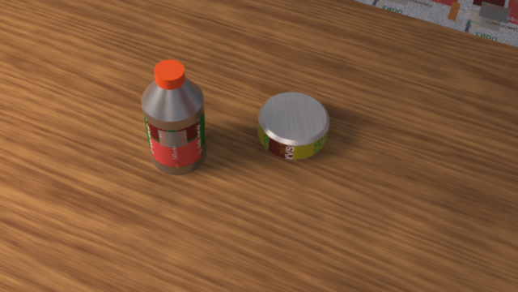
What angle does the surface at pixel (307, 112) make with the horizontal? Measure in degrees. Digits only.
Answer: 0
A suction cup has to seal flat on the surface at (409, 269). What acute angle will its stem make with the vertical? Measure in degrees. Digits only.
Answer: 0
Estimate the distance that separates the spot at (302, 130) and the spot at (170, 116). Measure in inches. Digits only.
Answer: 6
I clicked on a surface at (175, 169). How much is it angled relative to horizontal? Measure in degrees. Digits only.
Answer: 90
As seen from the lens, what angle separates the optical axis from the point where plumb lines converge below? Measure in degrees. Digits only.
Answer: 39
